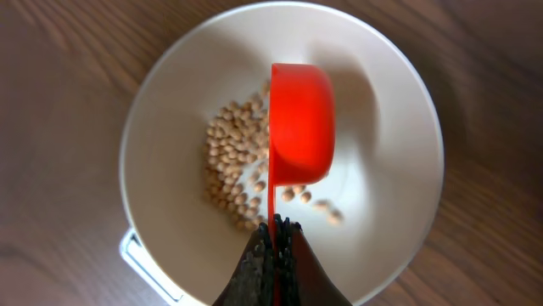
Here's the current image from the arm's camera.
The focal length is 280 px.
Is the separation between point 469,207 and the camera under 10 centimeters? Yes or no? no
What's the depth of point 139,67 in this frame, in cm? 28.5 centimeters
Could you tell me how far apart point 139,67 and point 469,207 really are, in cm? 32.7 centimeters
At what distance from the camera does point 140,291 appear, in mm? 250 millimeters
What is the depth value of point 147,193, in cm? 16.4 centimeters
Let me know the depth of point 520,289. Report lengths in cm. 19.8 centimeters
